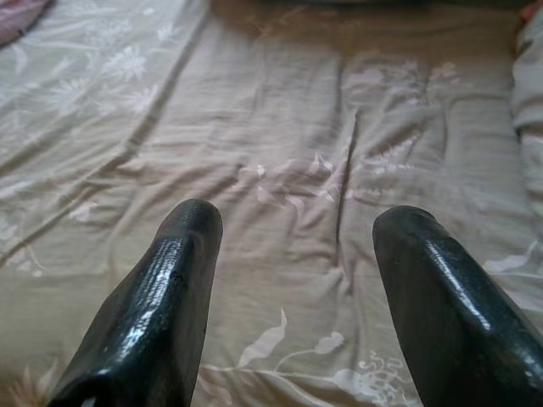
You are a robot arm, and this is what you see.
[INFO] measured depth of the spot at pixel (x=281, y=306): 36.0 cm
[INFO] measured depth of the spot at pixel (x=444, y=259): 7.0 cm
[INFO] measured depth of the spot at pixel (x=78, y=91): 55.7 cm
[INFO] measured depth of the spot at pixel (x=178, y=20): 64.8 cm
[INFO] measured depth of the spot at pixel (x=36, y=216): 43.4 cm
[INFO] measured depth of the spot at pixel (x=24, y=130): 51.5 cm
